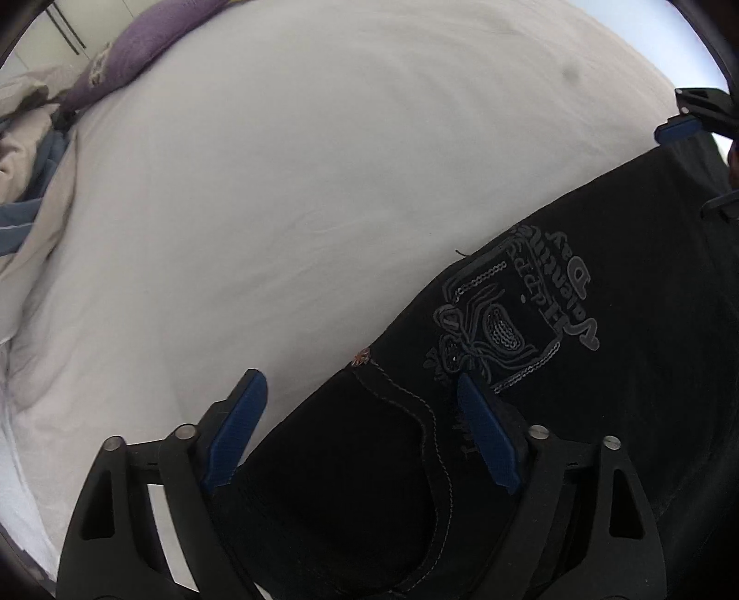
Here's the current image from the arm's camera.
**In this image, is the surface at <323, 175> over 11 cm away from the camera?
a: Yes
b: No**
a: Yes

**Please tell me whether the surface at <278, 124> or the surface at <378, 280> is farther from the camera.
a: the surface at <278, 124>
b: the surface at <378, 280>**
a: the surface at <278, 124>

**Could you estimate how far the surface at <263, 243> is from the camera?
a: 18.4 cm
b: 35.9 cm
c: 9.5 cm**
a: 18.4 cm

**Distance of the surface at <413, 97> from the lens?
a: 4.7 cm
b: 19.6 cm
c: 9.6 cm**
b: 19.6 cm

